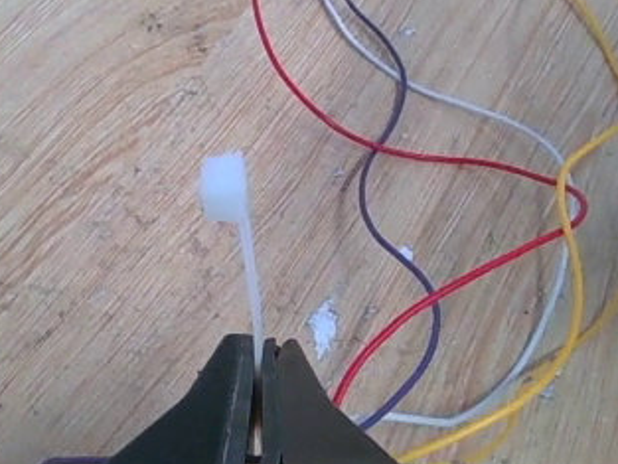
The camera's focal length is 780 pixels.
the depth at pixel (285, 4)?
0.287 metres
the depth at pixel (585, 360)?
0.222 metres
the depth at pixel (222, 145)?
0.251 metres
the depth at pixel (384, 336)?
0.219 metres
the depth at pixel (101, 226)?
0.232 metres
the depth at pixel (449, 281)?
0.232 metres
